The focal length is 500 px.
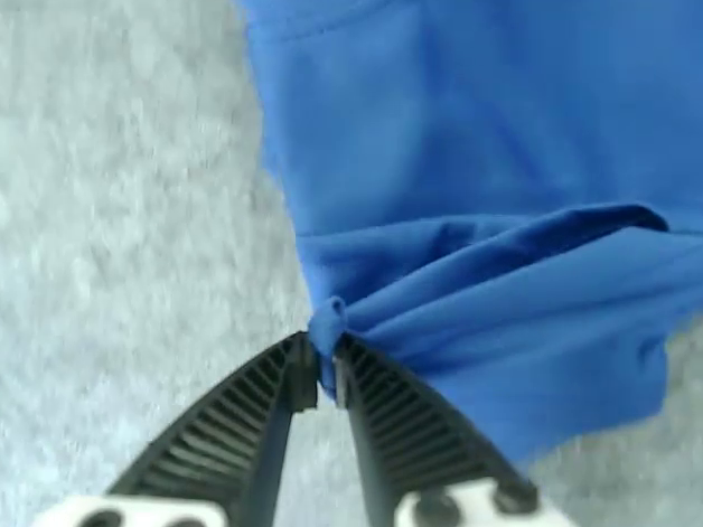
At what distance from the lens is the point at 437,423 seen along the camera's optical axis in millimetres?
97

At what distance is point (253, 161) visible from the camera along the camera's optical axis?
7.75 inches

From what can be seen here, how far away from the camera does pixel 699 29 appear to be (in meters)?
0.168

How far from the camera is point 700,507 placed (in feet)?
0.797

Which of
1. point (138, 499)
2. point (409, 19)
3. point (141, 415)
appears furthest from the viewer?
point (141, 415)

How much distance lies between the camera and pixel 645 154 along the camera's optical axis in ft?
0.594

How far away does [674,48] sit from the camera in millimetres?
171

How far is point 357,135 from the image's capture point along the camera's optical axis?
17.2 centimetres

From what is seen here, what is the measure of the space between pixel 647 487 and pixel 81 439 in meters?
0.266

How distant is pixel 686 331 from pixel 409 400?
0.170m

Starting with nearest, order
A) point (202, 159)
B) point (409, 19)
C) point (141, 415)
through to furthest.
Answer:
point (409, 19)
point (202, 159)
point (141, 415)

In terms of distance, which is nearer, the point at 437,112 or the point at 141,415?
the point at 437,112

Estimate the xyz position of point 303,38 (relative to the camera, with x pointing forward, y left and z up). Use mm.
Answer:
(166, 16, 74)

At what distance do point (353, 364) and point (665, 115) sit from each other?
14.5cm

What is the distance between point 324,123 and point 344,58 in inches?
0.86

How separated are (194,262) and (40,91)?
0.085m

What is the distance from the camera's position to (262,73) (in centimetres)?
17.0

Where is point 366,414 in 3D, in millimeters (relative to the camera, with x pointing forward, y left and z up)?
(103, -3, -31)

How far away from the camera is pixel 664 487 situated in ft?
0.785

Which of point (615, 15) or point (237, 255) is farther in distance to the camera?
point (237, 255)

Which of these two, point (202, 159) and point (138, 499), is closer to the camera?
point (138, 499)

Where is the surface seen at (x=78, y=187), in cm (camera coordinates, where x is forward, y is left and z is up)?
(20.1, 10.8, 3.0)
